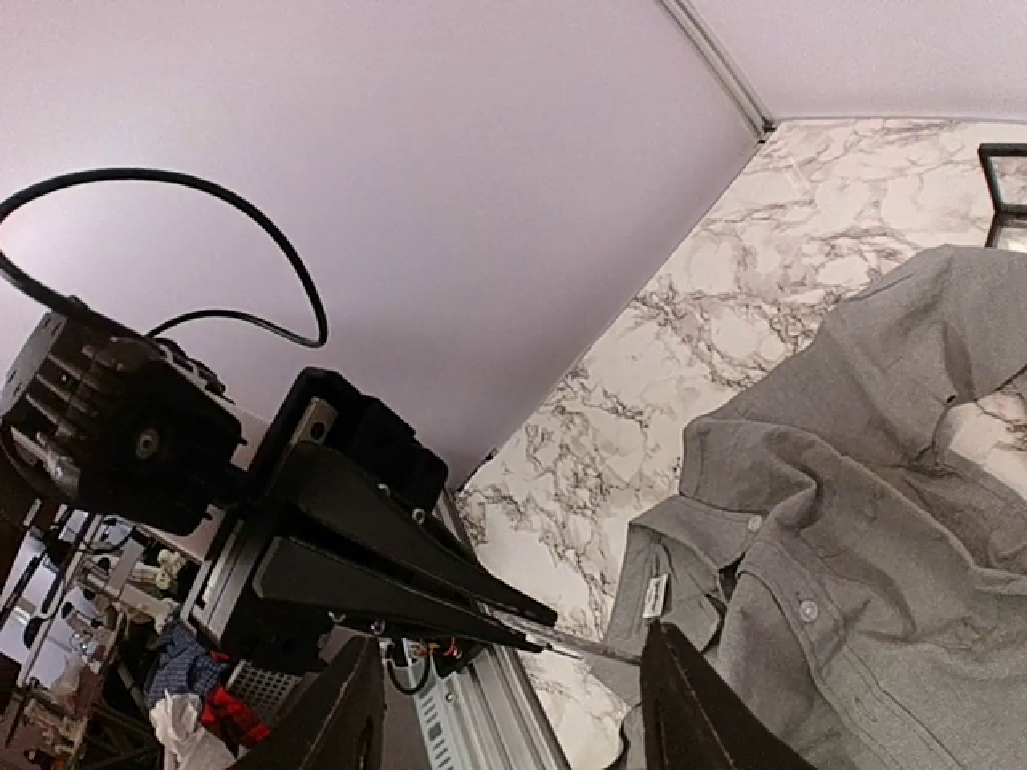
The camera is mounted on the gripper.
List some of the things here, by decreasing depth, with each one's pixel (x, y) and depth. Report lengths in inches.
1. red cloth: [225, 716], 22.7 in
2. white cloth: [188, 745], 22.2 in
3. gray shirt: [860, 584], 10.0 in

